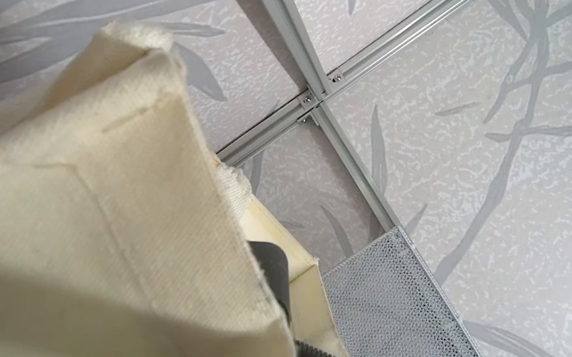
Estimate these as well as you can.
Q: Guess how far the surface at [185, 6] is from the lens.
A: 423 millimetres
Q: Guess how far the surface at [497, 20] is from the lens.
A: 721 millimetres
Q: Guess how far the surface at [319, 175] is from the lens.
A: 765 millimetres
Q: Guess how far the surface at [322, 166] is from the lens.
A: 764 millimetres
